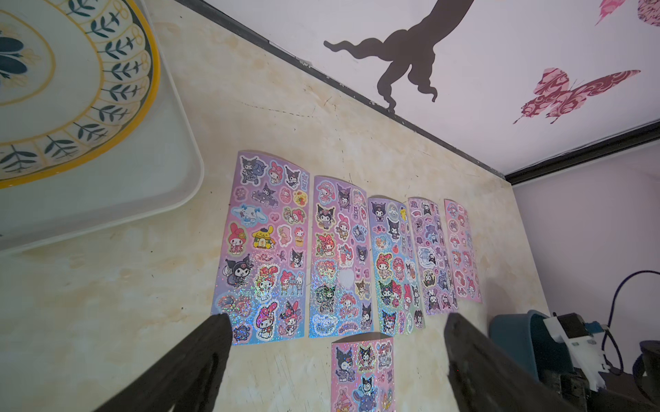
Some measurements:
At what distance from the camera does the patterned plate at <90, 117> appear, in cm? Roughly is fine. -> 17
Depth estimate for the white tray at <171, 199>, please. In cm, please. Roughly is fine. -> 19
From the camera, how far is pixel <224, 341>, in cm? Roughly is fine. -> 9
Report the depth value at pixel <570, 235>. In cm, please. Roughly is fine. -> 64
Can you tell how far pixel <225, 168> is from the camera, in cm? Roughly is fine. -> 23
